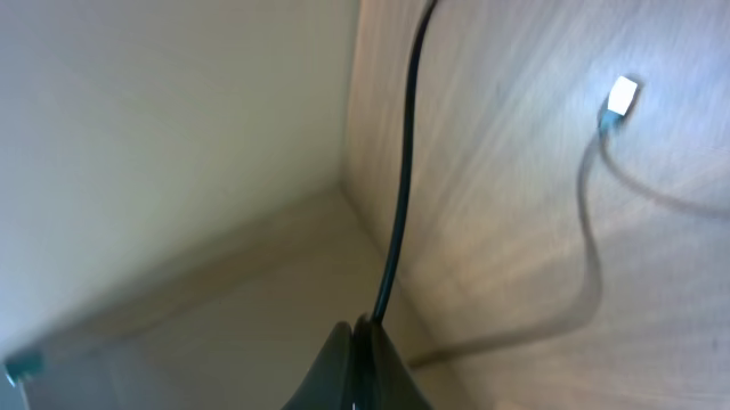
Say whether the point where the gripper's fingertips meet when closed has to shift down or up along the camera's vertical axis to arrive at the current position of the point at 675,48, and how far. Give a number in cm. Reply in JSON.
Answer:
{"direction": "up", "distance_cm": 12.2}

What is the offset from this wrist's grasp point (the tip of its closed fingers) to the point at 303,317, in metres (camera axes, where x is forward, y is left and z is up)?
(0.690, 0.121, -0.205)

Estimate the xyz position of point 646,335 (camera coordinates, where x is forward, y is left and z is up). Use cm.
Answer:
(30.5, -23.7, -10.9)

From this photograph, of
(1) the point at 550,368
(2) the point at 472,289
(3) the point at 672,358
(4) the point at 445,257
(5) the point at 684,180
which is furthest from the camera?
(4) the point at 445,257

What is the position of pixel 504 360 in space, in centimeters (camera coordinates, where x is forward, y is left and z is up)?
(54.4, -21.3, -23.1)

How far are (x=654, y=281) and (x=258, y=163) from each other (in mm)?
574

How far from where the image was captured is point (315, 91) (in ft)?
1.896

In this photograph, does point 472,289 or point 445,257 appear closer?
point 472,289

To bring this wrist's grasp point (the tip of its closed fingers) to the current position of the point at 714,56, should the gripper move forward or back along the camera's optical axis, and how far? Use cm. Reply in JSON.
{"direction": "forward", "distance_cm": 9.8}

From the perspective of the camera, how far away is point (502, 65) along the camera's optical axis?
0.315 m

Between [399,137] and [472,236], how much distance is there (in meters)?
0.172

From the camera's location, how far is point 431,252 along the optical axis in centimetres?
60.7

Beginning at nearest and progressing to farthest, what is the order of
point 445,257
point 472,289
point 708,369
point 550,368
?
point 708,369 → point 550,368 → point 472,289 → point 445,257

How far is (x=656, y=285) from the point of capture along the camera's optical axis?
27.7cm

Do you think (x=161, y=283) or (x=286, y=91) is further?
(x=161, y=283)

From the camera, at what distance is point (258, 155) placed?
0.642 meters

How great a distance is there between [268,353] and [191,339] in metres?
0.164

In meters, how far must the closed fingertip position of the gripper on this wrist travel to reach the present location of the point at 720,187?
0.246

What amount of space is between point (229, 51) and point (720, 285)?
1.634ft

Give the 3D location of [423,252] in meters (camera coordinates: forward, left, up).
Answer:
(0.635, -0.107, -0.082)

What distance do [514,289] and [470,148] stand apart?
182 mm

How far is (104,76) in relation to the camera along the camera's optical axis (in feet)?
1.274

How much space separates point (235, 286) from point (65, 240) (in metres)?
0.320

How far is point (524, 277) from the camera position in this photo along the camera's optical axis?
0.418m

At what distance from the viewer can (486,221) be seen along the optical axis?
0.435 meters

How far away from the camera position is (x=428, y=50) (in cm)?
39.3

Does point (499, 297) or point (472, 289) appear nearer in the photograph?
point (499, 297)
